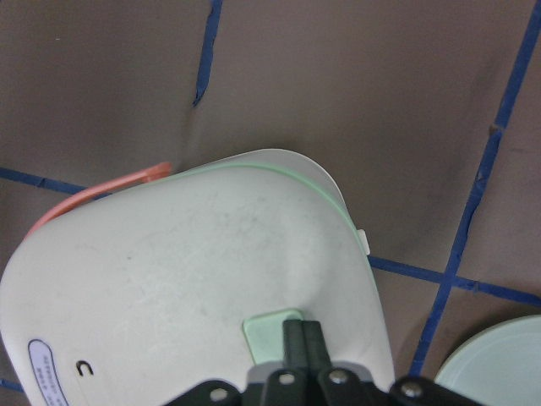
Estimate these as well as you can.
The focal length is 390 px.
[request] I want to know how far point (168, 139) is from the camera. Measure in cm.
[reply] 34.8 cm
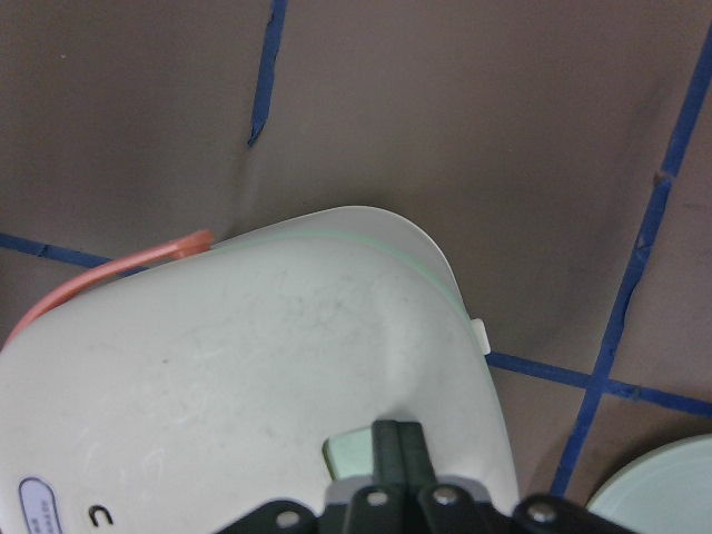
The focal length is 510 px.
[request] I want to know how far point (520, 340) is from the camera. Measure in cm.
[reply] 33.2 cm
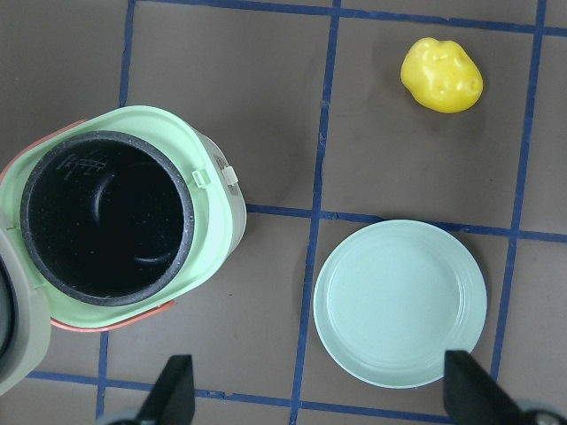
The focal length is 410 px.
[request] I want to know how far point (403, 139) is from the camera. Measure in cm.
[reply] 49.4 cm
